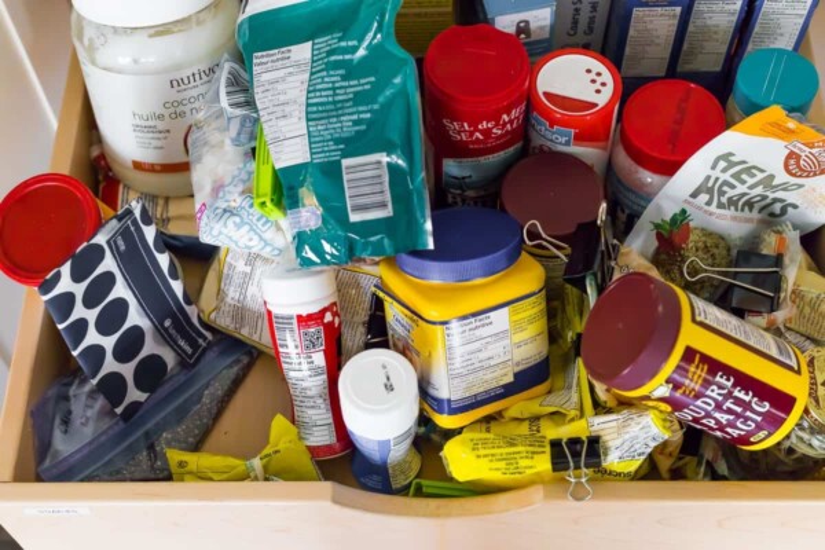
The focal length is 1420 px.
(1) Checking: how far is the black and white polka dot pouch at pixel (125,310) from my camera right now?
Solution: 993 millimetres
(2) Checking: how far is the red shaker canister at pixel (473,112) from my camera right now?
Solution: 962 millimetres
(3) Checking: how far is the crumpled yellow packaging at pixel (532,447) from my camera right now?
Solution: 937 millimetres
